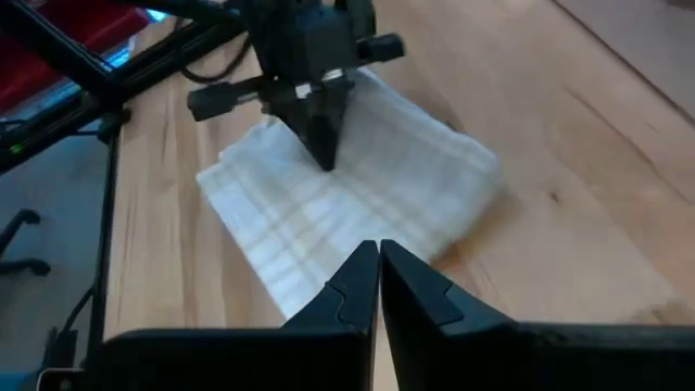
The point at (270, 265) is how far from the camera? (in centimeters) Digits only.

31

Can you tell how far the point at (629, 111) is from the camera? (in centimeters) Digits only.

27

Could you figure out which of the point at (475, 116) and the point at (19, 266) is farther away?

point at (19, 266)

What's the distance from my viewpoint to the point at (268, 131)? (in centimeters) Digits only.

38

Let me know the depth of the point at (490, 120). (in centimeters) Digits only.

31

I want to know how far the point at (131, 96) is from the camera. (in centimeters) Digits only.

55

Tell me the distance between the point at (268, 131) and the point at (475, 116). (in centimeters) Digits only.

21

